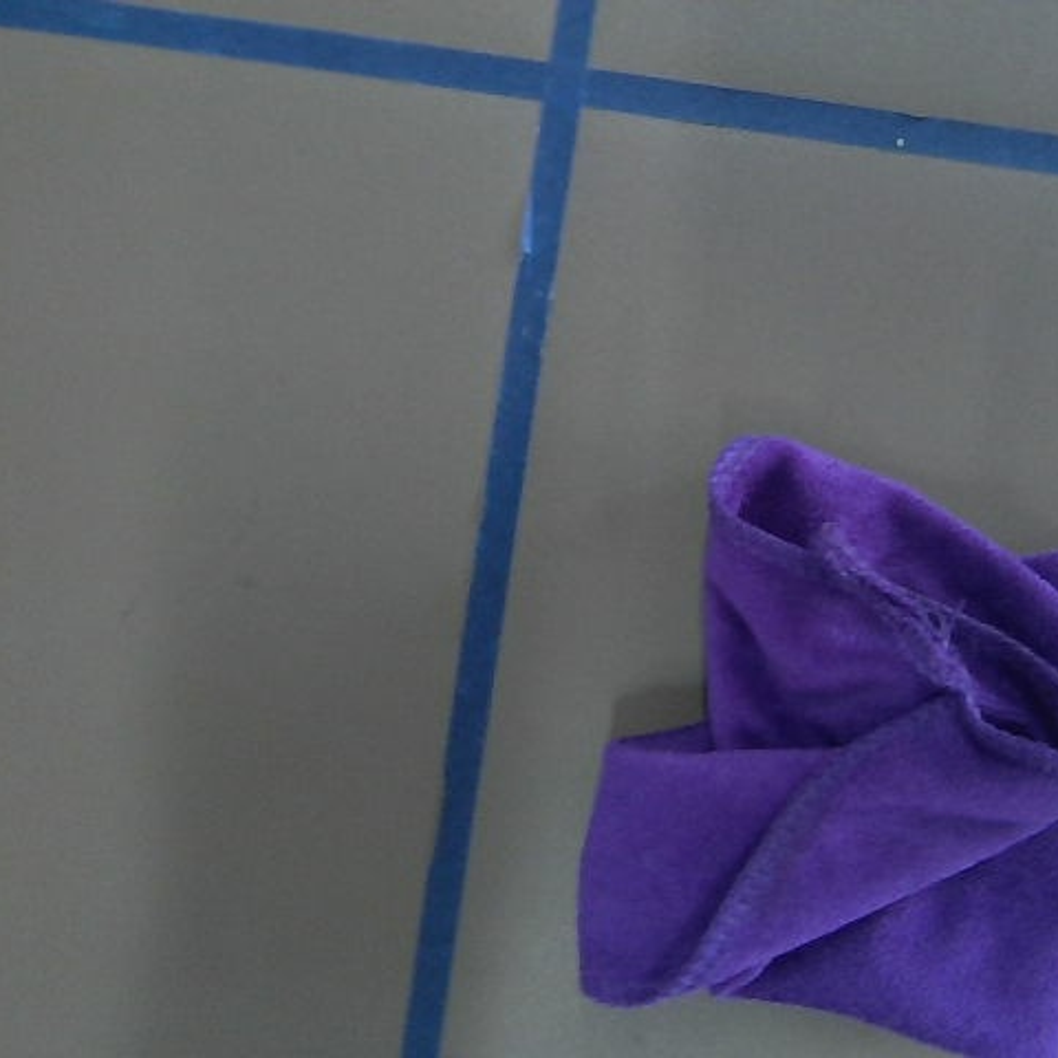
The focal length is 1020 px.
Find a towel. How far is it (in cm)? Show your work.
Pixel: (889, 836)
Edge pixels: (807, 1006), (960, 520)
Apparent size = √((960 − 807)² + (1006 − 520)²) = 510 px
True size ≈ 12.4 cm
Depth = focal length × true size ÷ apparent size = 1020 × 12.4 ÷ 510 = 24.8 cm
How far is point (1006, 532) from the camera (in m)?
0.267
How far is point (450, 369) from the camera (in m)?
0.265
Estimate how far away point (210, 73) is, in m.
0.263
